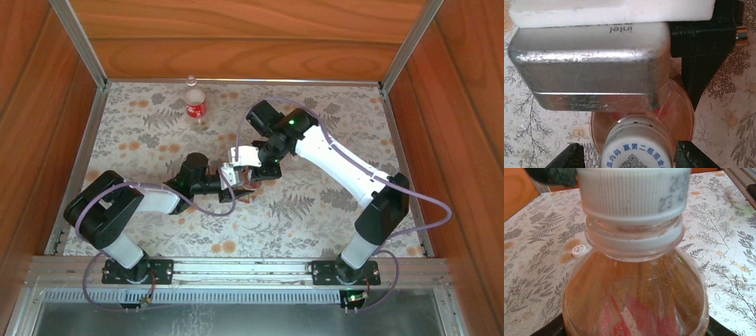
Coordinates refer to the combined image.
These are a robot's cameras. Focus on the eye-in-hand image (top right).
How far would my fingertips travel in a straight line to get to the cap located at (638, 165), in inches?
0.3
